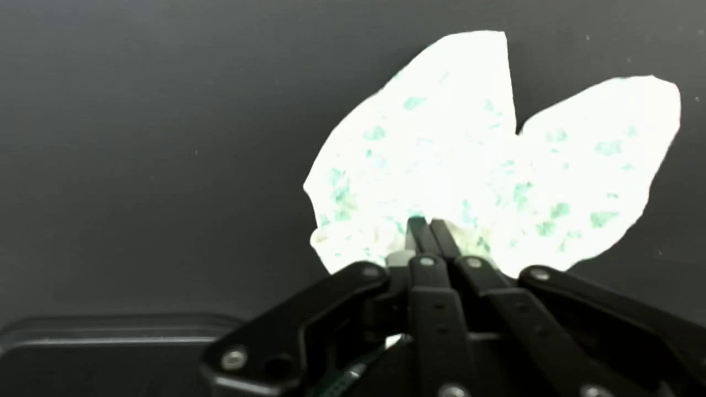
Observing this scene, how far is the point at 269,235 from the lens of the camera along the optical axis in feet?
1.002

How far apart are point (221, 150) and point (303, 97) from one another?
0.224 feet

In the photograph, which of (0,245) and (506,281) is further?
(0,245)

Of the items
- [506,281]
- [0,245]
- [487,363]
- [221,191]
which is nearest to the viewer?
[487,363]

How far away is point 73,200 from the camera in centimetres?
29.7

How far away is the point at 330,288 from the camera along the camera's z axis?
111 millimetres

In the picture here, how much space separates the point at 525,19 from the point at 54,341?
1.415 ft

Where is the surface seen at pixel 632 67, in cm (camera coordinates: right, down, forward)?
(16.3, -7.8, 23.9)

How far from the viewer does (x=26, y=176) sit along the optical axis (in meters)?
0.288

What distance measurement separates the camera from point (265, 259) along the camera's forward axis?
316 millimetres

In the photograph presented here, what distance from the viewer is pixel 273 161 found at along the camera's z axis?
27.6 centimetres

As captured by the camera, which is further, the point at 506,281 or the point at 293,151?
the point at 293,151

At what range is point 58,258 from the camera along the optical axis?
0.323 meters

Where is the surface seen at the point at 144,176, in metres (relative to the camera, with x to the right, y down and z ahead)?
(-0.149, -0.017, 0.286)

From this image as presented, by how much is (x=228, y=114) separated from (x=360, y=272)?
0.182 metres

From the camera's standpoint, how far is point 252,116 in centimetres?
26.1

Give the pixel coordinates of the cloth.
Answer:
(440, 143)

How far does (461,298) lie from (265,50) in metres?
0.190
